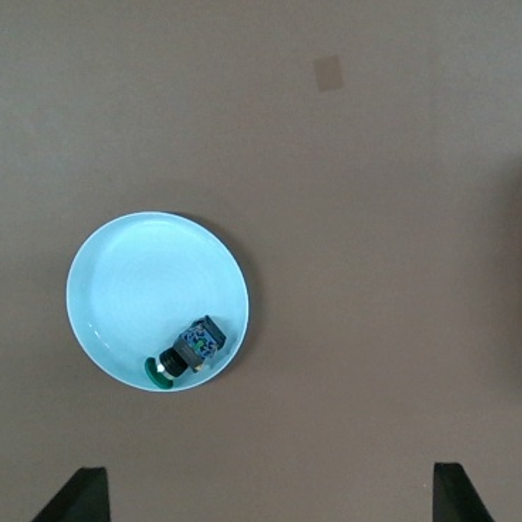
Determine the lateral and vertical displacement of the end effector required to align it with the light blue plate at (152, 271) in the gripper's own frame. (in inches) Answer in JSON. Use signs: + is right and up.
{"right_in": -5.9, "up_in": 0.9}
How far ahead of the fingertips, along the approach axis, is the light blue plate, in inches? Answer in JSON.
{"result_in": 15.7}
